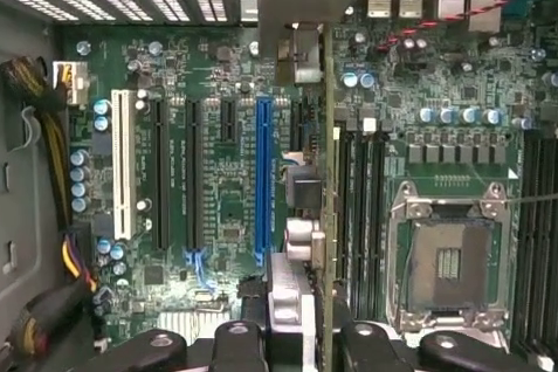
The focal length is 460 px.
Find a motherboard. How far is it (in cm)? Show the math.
Position in the image: (198, 176)
Endpoints: (70, 174), (526, 165)
Span in pixels = sqrt((526 - 70)^2 + (174 - 165)^2) = 456 px
Physical span: about 27.3 cm
Depth = focal length * physical span / span in pixels = 460 * 27.3 / 456 = 27.5 cm
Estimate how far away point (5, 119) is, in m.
0.21
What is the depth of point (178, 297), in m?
0.28
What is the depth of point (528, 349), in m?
0.28
